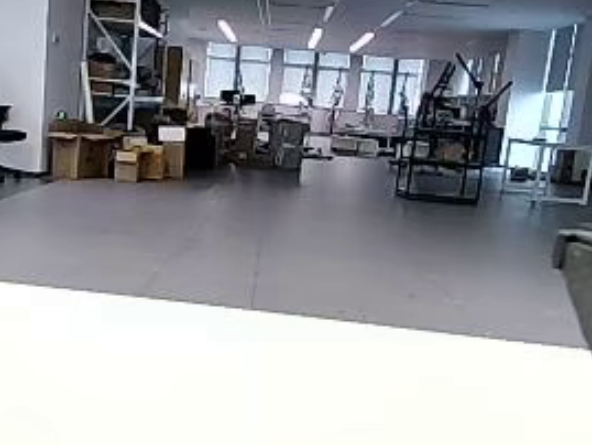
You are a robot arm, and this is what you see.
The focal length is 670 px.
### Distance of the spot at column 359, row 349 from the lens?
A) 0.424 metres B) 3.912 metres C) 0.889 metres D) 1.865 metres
A)

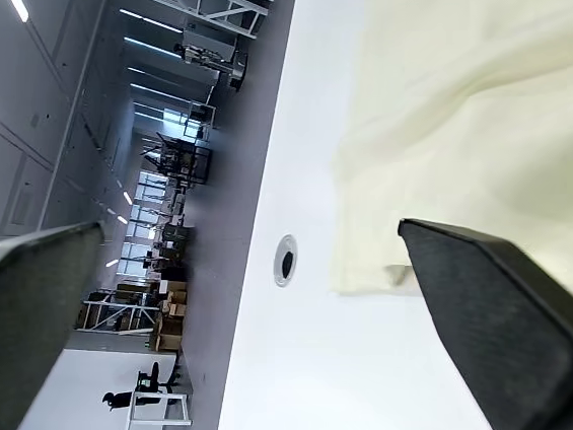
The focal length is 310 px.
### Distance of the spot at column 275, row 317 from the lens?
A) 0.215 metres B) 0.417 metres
B)

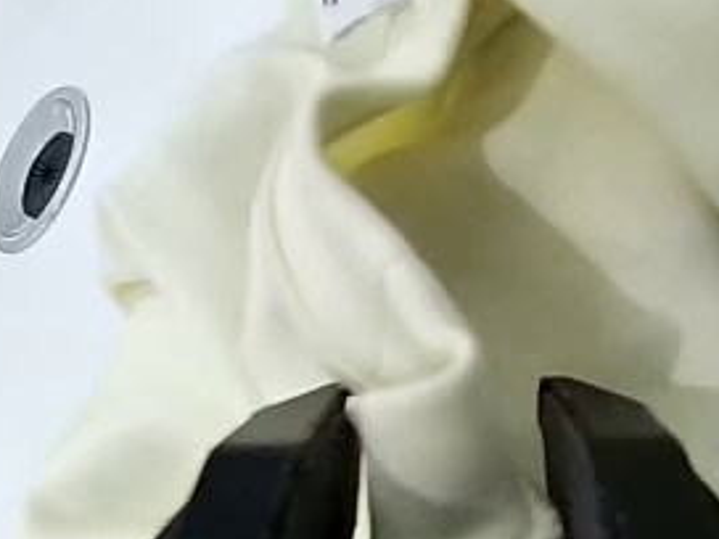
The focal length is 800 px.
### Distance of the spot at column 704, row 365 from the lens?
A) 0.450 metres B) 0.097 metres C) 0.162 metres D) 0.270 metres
B)

